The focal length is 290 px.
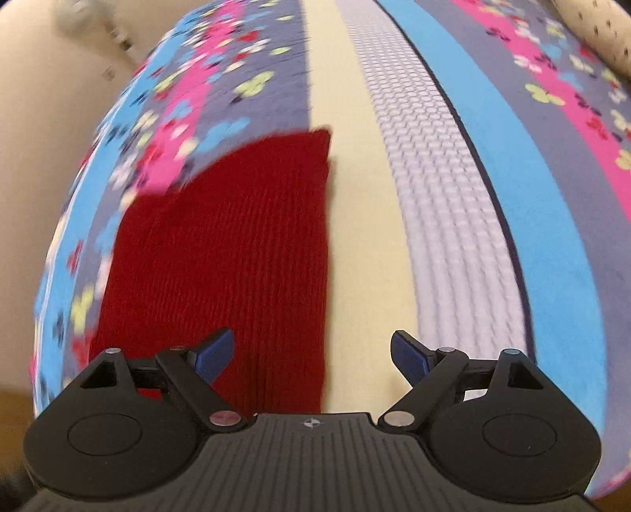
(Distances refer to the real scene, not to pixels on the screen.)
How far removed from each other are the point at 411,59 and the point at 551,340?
1.570ft

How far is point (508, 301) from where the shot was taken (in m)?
0.234

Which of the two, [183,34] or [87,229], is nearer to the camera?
[87,229]

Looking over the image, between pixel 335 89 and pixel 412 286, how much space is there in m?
0.332

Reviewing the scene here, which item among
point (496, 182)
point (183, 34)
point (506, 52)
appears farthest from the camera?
point (183, 34)

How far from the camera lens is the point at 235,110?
44.3 centimetres

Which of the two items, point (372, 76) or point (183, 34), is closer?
point (372, 76)

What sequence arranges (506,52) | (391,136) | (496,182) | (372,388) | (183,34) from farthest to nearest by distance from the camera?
(183,34)
(506,52)
(391,136)
(496,182)
(372,388)

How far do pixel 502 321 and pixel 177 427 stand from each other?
0.272 m

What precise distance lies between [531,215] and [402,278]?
6.80 inches

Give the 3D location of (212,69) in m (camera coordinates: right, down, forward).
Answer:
(-0.228, -0.444, 0.544)

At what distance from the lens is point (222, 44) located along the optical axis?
600mm

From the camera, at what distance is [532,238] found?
249mm

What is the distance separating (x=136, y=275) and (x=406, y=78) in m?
0.459

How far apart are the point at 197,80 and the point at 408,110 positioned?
478 millimetres

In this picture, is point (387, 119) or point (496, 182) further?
point (387, 119)

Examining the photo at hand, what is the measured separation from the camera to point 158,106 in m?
0.538

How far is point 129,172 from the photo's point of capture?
0.459 metres

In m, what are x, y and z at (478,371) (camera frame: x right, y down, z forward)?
(0.052, 0.034, 0.077)

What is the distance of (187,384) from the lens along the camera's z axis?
0.070 metres

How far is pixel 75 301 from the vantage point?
368mm

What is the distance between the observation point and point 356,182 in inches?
12.70

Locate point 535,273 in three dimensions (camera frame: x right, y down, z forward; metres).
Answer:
(0.226, 0.010, 0.236)
